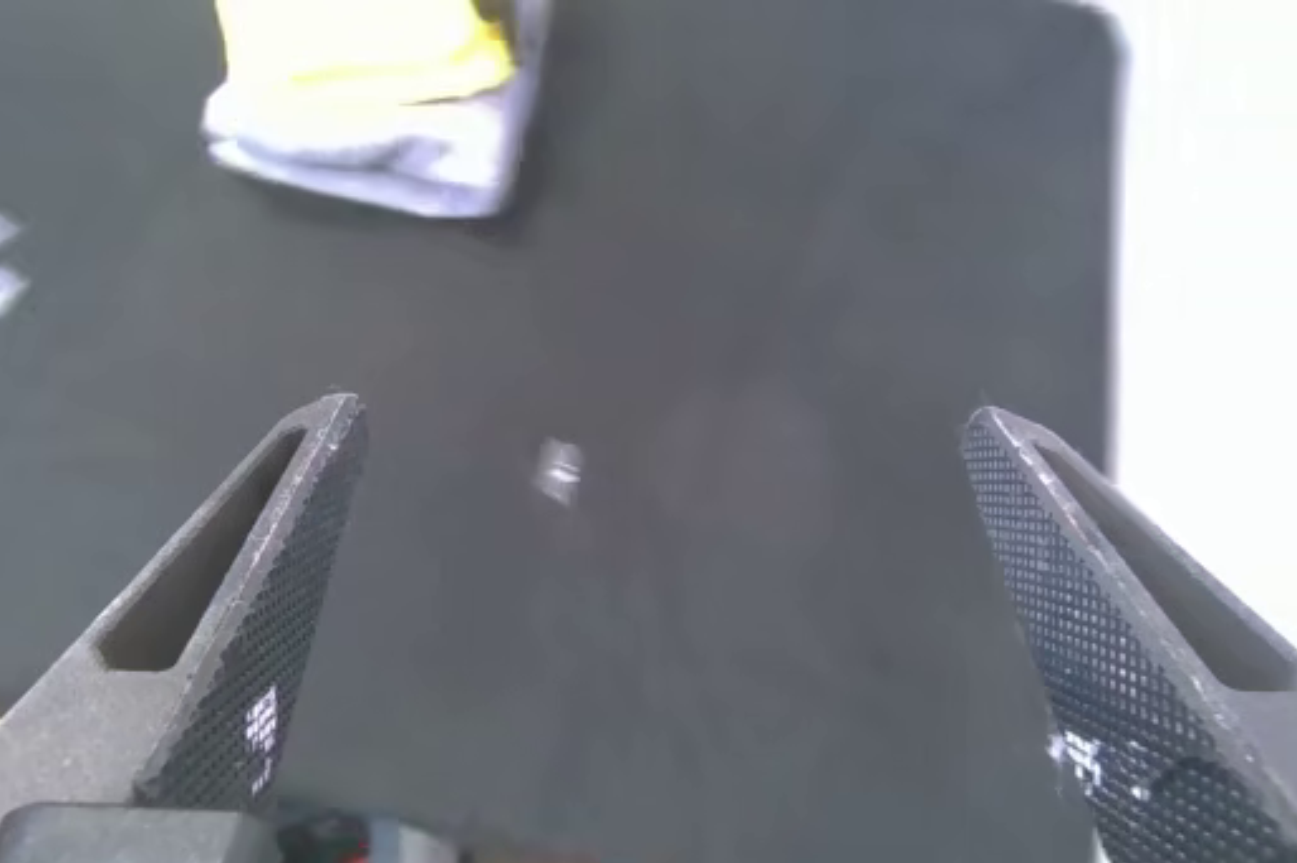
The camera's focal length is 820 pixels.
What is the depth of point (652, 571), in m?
0.401
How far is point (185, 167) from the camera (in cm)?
46.1
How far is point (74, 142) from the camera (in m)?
0.464
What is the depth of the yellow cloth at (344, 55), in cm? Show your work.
Actual size ≈ 14.6 cm
Endpoints: (228, 55), (510, 55)
Apparent size = 510 - 228 = 282 px
Depth = focal length * actual size / apparent size = 820 * 14.6 / 282 = 42.5 cm
